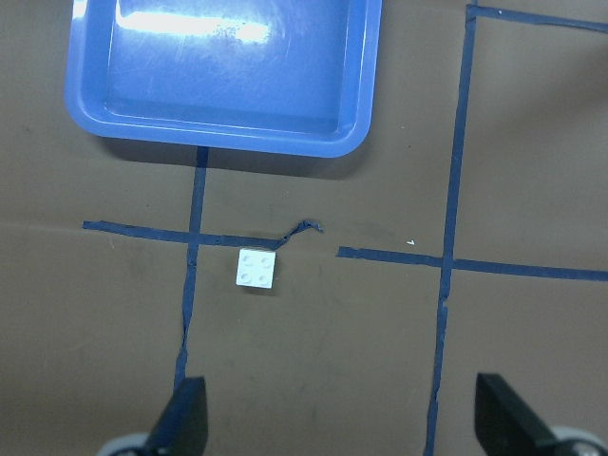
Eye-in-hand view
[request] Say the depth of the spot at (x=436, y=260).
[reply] 41.8 centimetres
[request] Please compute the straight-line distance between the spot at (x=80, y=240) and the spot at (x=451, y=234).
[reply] 34.5 centimetres
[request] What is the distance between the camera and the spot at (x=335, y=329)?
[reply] 41.3 centimetres
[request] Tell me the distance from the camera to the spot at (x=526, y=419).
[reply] 11.5 centimetres
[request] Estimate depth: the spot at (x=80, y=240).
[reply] 40.5 centimetres
